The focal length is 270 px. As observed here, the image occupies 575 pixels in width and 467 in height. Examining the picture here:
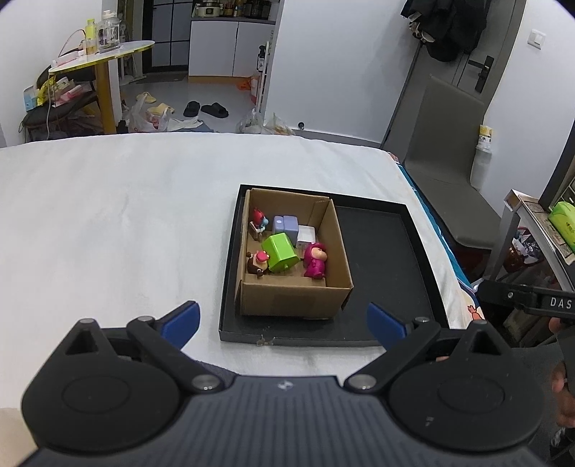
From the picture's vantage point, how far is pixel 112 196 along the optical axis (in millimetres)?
538

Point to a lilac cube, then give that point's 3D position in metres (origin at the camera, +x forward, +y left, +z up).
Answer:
[285, 224], at (0.479, -0.003, 0.027)

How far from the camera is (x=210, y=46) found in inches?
79.85

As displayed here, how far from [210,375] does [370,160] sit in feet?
2.774

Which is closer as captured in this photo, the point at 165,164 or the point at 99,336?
the point at 99,336

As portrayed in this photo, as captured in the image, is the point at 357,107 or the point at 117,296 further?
the point at 357,107

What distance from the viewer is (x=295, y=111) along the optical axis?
5.263 ft

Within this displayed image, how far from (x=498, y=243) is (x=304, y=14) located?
1.446 metres

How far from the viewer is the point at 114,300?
1.235 feet

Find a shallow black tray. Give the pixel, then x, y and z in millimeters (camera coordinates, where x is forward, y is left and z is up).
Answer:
[381, 258], at (531, -199, -39)

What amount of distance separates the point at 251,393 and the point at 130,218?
55.2 cm

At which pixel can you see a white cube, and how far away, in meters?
[307,235], 0.496 meters

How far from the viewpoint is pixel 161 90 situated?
6.766 feet

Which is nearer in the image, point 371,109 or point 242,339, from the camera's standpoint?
point 242,339

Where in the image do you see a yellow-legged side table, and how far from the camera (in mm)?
(104, 61), 695 mm

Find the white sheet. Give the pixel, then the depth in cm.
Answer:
[107, 222], 48.4 cm

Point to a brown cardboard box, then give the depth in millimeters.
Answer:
(293, 296), 353 millimeters

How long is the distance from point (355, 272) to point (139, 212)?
1.514 ft

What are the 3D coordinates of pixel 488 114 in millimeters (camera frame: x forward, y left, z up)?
(828, -894, 550)

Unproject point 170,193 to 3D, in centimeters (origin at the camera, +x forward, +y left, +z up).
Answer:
(57.2, 25.8, 10.6)

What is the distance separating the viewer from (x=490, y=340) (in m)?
0.071

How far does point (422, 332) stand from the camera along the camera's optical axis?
8.2 centimetres

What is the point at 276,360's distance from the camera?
368 mm
